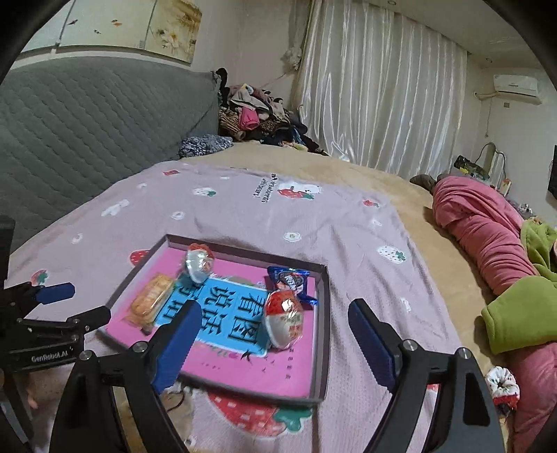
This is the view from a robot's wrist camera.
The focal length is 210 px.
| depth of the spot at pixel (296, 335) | 24.1 cm |
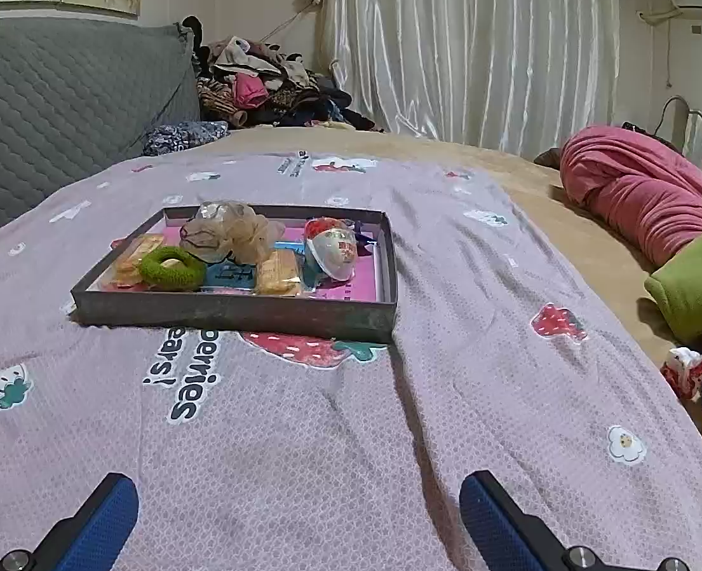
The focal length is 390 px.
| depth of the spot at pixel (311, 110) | 188.5 cm |
